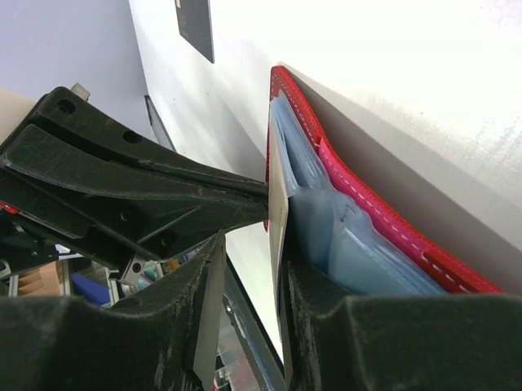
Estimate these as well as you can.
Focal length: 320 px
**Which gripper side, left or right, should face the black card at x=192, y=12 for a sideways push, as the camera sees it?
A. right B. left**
B. left

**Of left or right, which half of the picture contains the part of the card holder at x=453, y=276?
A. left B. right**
B. right

